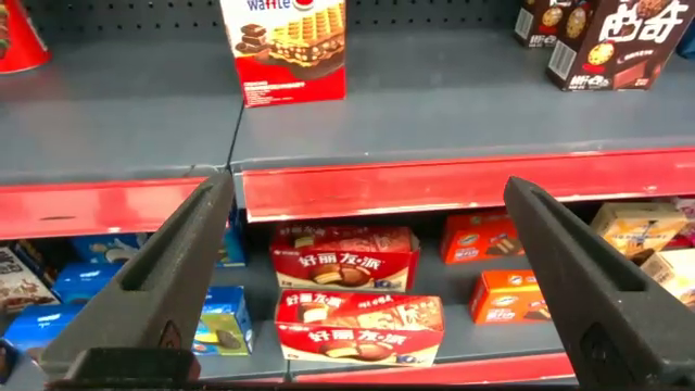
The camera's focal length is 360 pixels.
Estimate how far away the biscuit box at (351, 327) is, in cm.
47.2
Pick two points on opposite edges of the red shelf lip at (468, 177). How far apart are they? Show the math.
Physical span ≈ 3.8 cm
Edge pixels: (468, 158), (470, 206)
Span in pixels = √((470 - 468)² + (206 - 158)²) = 48 px
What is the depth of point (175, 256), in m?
0.085
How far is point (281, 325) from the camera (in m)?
0.473
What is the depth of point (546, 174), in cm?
27.9
